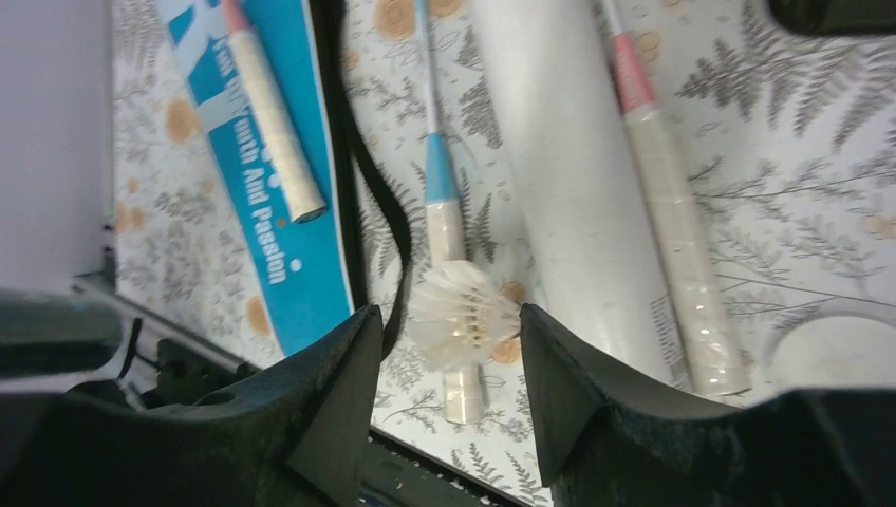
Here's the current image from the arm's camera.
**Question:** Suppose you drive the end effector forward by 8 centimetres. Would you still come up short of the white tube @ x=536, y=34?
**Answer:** yes

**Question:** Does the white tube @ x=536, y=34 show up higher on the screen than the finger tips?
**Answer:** yes

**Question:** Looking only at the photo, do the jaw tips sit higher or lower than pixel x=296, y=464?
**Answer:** higher

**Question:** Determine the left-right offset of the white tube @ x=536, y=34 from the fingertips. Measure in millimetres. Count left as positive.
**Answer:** -43

